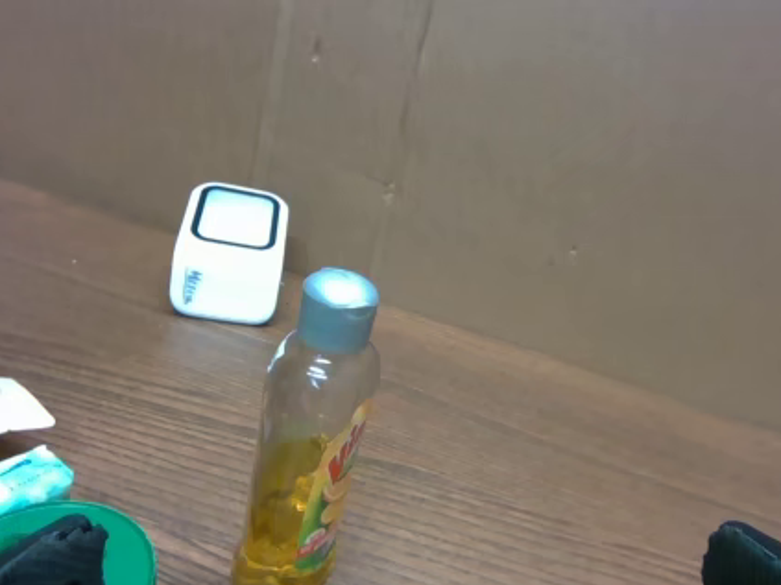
If this photo were mirrored top-to-bottom, would the bottle @ x=324, y=368 appear on the right or left of the green-lidded jar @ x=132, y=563?
=> right
To help a person at the camera spot the bottle @ x=324, y=368, should I tell them it's left or right of the green-lidded jar?
=> right
With y pointing up, when moving the mouse from the bottle @ x=324, y=368 to the green-lidded jar, is the vertical offset positive or negative?
=> negative
After mirroring the image top-to-bottom, which would appear higher, the bottle @ x=324, y=368 or the green-lidded jar?
=> the green-lidded jar
